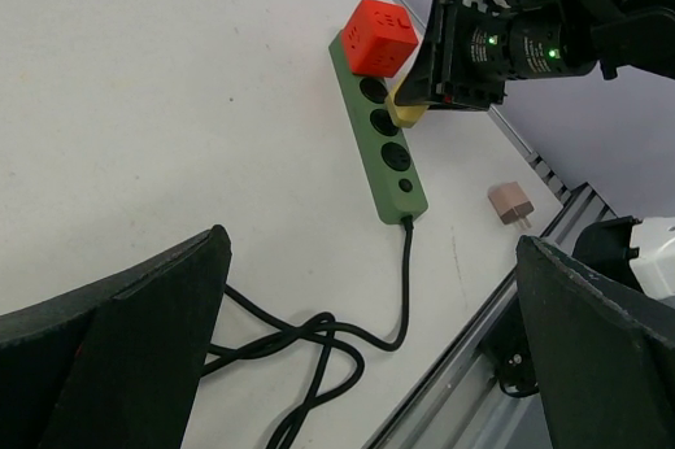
Operator: gripper left or right of the yellow plug? Return JSON.
Robot: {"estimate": "left"}
Operator: Hey, the place where the red cube socket seen at (380,40) is: how would the yellow plug seen at (406,116) have to move to get there, in the camera's left/right, up/down and forward/back? (in millimeters) A rough figure will do. Use signs: + is right and up and forward. Return JSON.
Robot: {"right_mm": -27, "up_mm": 81, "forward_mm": 8}
